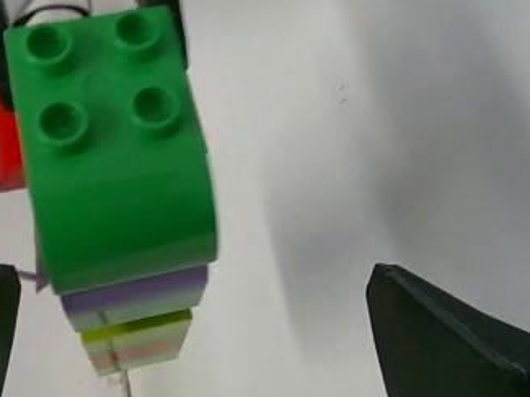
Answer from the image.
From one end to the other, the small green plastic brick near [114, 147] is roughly 5.0 cm.
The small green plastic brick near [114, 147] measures 3.1 cm across.
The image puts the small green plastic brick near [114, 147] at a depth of 11.3 cm.
